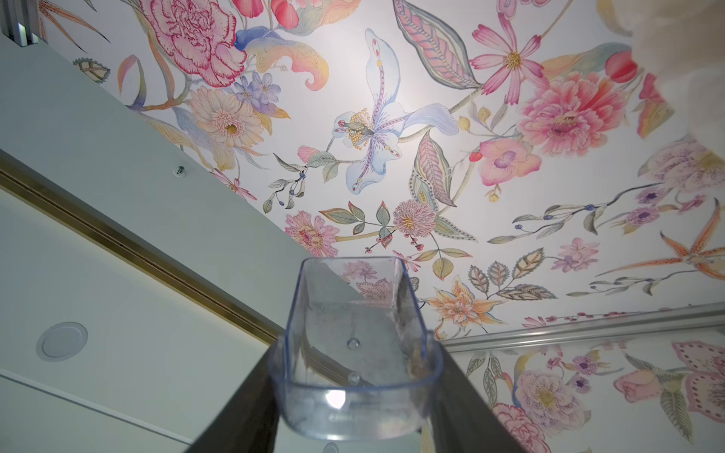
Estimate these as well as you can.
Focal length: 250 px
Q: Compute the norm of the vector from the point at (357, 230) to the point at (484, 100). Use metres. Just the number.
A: 0.351
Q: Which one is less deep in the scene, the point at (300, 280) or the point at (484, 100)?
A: point at (300, 280)
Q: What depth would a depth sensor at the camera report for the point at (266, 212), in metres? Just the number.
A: 0.641
